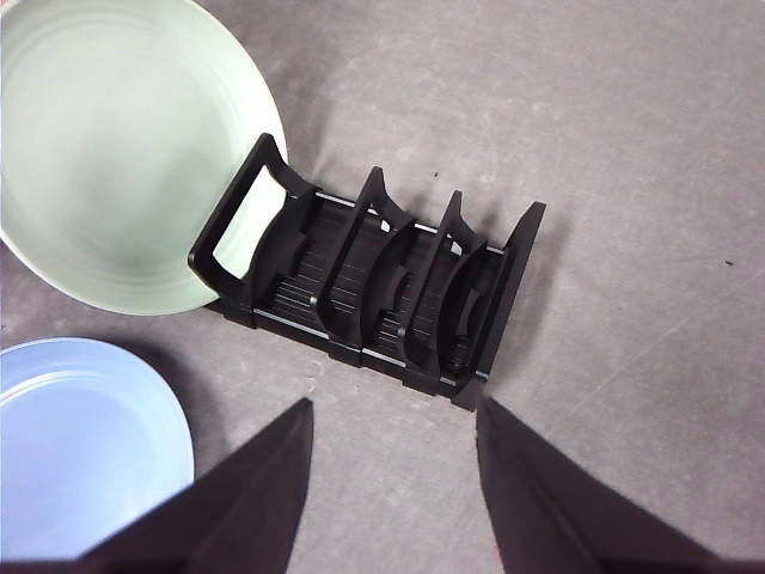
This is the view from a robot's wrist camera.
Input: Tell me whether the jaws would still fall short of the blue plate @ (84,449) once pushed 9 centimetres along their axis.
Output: Yes
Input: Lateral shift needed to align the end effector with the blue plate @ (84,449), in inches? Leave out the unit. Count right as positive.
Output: -7.8
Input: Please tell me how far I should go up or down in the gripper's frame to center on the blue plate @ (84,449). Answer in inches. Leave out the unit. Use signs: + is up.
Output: -6.0
